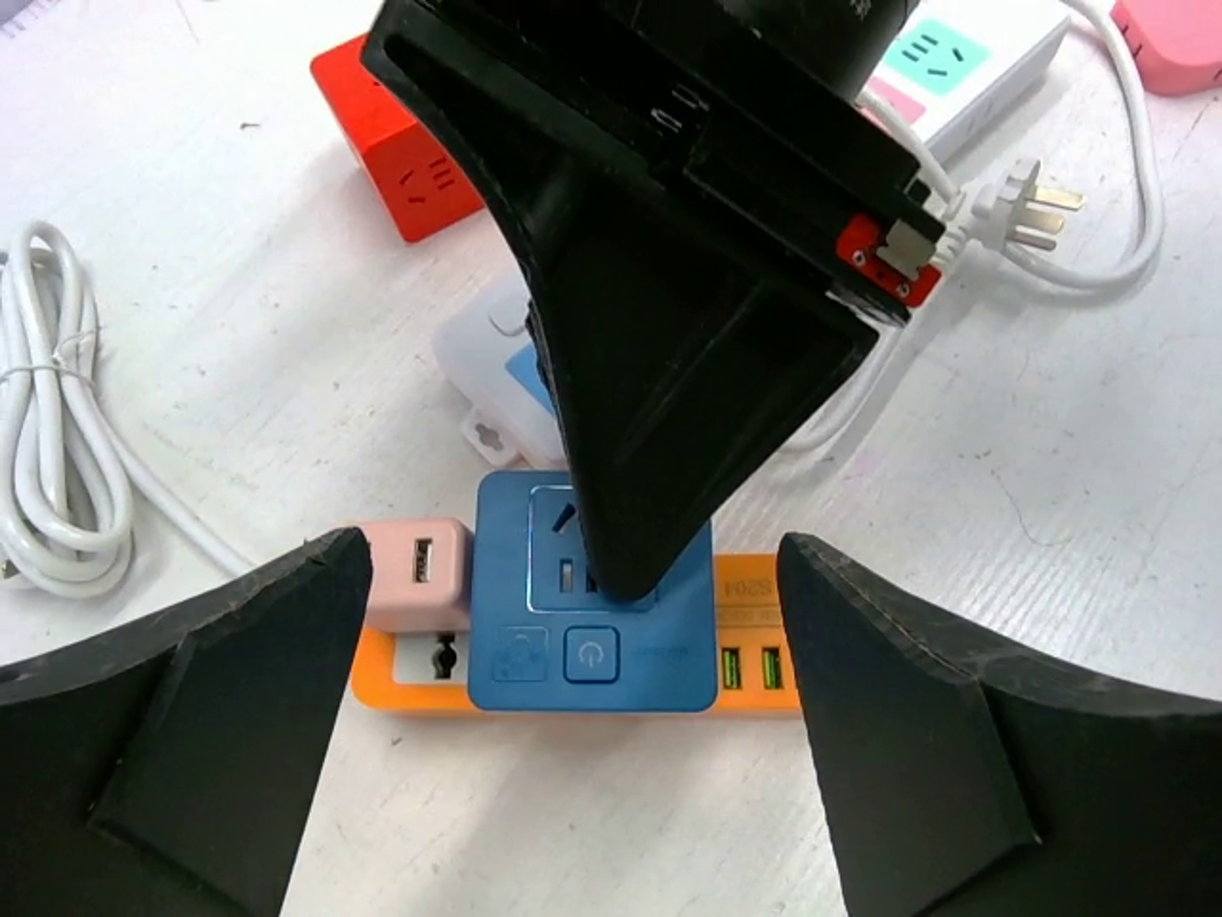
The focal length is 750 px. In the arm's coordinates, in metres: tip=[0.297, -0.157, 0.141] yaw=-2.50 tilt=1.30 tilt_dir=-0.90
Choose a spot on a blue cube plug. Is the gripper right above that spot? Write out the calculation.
Blue cube plug: pixel (594, 631)
Spot straight below the gripper: (617, 656)
Offset right in the picture ≈ 0.001 m
Offset up in the picture ≈ -0.008 m, ignoring height (the point only appears above the landing spot because of the viewpoint)
Picture right, in the arm's axes = (cos(yaw), sin(yaw)) = (cos(-2.50), sin(-2.50)) = (-0.801, -0.598)
Picture up, in the arm's axes = (-sin(yaw), cos(yaw)) = (0.598, -0.801)
Move = offset right * picture right + offset up * picture up = 0.001 * (-0.801, -0.598) + (-0.008) * (0.598, -0.801) = (-0.006, 0.006) m
Target = tip + move = (0.297, -0.157) + (-0.006, 0.006) = (0.291, -0.151) m
Distance to move = sqrt((-0.006)^2 + 0.006^2) = 0.008 m
Lined up (within 0.02 m)? 0.008 < 0.02, so yes
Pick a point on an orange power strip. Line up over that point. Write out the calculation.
Orange power strip: pixel (764, 673)
Spot straight below the gripper: (617, 656)
Offset right in the picture ≈ 0.046 m
Offset up in the picture ≈ -0.012 m
Picture right, in the arm's axes = (cos(yaw), sin(yaw)) = (cos(-2.50), sin(-2.50)) = (-0.801, -0.598)
Picture up, in the arm's axes = (-sin(yaw), cos(yaw)) = (0.598, -0.801)
Move = offset right * picture right + offset up * picture up = 0.046 * (-0.801, -0.598) + (-0.012) * (0.598, -0.801) = (-0.044, -0.018) m
Target = tip + move = (0.297, -0.157) + (-0.044, -0.018) = (0.253, -0.175) m
Distance to move = sqrt((-0.044)^2 + (-0.018)^2) = 0.048 m
Lined up already (within 0.02 m)? 0.048 >= 0.02, so no
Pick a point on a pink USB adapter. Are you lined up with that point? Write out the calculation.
Pink USB adapter: pixel (417, 570)
Spot straight below the gripper: (617, 656)
Offset right in the picture ≈ -0.049 m
Offset up in the picture ≈ 0.012 m
Picture right, in the arm's axes = (cos(yaw), sin(yaw)) = (cos(-2.50), sin(-2.50)) = (-0.801, -0.598)
Picture up, in the arm's axes = (-sin(yaw), cos(yaw)) = (0.598, -0.801)
Move = offset right * picture right + offset up * picture up = -0.049 * (-0.801, -0.598) + 0.012 * (0.598, -0.801) = (0.046, 0.020) m
Target = tip + move = (0.297, -0.157) + (0.046, 0.020) = (0.343, -0.137) m
Distance to move = sqrt(0.046^2 + 0.020^2) = 0.050 m
Lined up (within 0.02 m)? 0.050 >= 0.02, so no
